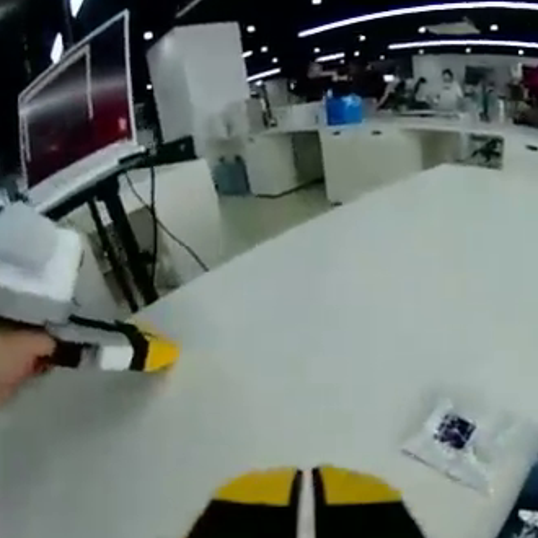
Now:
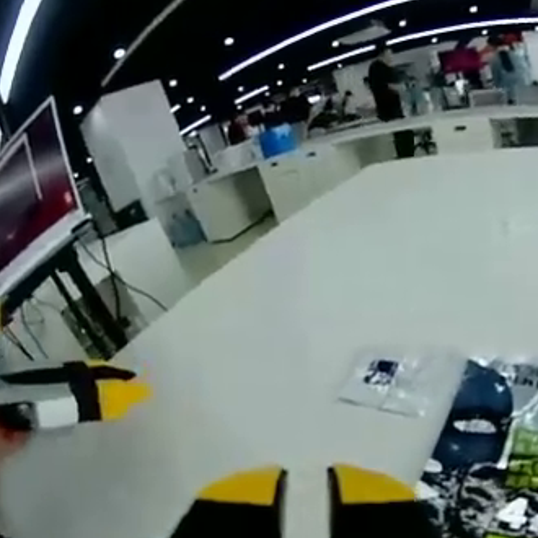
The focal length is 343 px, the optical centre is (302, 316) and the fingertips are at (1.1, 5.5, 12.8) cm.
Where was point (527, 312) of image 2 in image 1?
out of view
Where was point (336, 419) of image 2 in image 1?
[396, 469]
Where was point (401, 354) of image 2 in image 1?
[477, 414]
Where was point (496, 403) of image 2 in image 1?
out of view
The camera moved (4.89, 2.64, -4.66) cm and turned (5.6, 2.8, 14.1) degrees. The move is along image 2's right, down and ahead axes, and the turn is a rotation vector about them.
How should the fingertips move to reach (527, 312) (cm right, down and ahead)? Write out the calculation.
Same point in image 1: out of view, so can't triangulate
Depth ≈ 23.4 cm
Right of the camera ≈ 18.2 cm
Down from the camera ≈ -0.3 cm
Offset = (right, down, depth) - fingertips = (18.2, -0.3, 23.4) - (1.1, 5.5, 12.8) = (17.1, -5.8, 10.6) cm
If I closed now, would that point be between the fingertips? no
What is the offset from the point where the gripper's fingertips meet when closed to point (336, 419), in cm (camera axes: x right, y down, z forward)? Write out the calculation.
Same point in image 1: (396, 469)
Lens distortion: too large to triangulate
Depth ≈ 22.1 cm
Right of the camera ≈ 2.3 cm
Down from the camera ≈ 6.9 cm
Offset = (right, down, depth) - fingertips = (2.3, 6.9, 22.1) - (1.1, 5.5, 12.8) = (1.2, 1.4, 9.3) cm
If I closed now, would that point be between the fingertips? no
